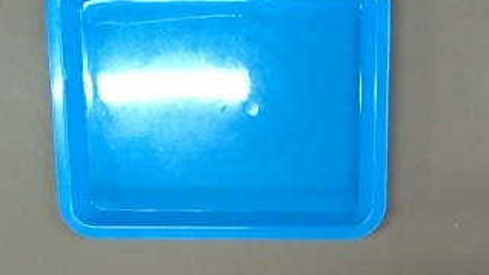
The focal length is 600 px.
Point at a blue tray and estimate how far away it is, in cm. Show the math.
Location: (220, 94)
Edge pixels: (53, 102), (388, 102)
Size in pixels = 388 - 53 = 335 px
Physical size: about 33.3 cm
Distance = focal length * physical size / size in pixels = 600 * 33.3 / 335 = 59.6 cm
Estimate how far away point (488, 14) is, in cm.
59.7
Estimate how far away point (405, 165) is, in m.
0.623
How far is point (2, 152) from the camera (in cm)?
62.5
